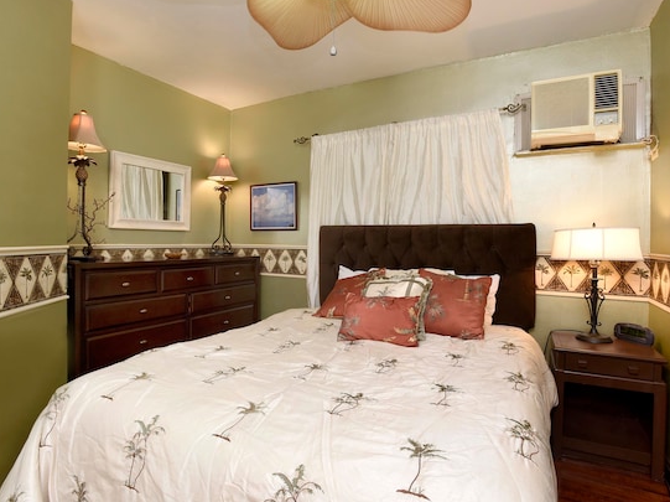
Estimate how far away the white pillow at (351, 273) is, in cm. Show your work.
Edge pixels: (338, 267), (365, 273)
Physical size: about 21.6 cm
Size in the image = sqrt((365 - 338)^2 + (273 - 267)^2) = 28 px
Focal length: about 380 px
Distance = focal length * physical size / size in the image = 380 * 21.6 / 28 = 293.1 cm
